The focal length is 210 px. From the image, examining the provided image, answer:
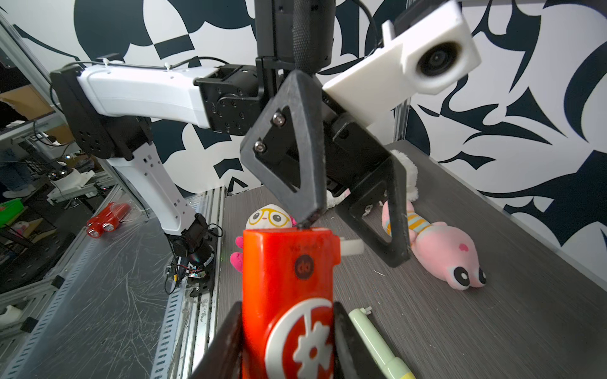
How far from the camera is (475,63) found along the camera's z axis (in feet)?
0.370

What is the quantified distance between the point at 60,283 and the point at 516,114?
1264mm

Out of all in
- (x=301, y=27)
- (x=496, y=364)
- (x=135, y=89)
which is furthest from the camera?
(x=496, y=364)

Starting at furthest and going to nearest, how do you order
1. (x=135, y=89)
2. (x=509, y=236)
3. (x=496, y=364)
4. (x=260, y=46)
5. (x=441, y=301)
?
(x=509, y=236) → (x=441, y=301) → (x=496, y=364) → (x=135, y=89) → (x=260, y=46)

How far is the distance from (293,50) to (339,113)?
0.238 feet

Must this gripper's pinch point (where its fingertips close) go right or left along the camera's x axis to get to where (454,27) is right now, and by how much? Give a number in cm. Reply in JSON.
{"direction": "right", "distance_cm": 7.7}

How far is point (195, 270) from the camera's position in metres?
0.554

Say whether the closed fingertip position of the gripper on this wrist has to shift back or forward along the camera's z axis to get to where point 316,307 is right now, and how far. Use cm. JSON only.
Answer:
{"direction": "back", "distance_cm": 1.9}

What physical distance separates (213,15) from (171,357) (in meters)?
0.755

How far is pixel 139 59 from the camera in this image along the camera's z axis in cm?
57.3

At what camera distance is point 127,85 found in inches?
10.57

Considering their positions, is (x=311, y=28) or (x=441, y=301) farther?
(x=441, y=301)

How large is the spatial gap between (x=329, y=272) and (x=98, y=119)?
15.43 inches

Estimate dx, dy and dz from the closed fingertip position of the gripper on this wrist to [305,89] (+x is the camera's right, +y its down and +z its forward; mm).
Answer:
(7, -102, 20)

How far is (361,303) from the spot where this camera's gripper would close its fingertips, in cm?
40.1

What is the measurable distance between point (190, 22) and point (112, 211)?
69.8cm

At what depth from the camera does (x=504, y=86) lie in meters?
0.464

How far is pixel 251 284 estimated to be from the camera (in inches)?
2.93

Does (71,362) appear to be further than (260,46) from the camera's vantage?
Yes

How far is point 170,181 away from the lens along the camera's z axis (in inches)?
17.25

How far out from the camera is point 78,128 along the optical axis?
1.052 ft

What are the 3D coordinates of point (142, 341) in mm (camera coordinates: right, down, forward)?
(-330, 310, 467)

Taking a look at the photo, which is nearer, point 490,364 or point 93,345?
point 490,364

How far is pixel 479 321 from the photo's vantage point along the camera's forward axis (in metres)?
0.371

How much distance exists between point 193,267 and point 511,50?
0.849 meters

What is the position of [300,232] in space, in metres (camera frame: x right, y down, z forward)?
(0.003, 0.014, 0.076)

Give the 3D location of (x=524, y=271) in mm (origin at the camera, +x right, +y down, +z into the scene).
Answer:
(451, 145, 410)
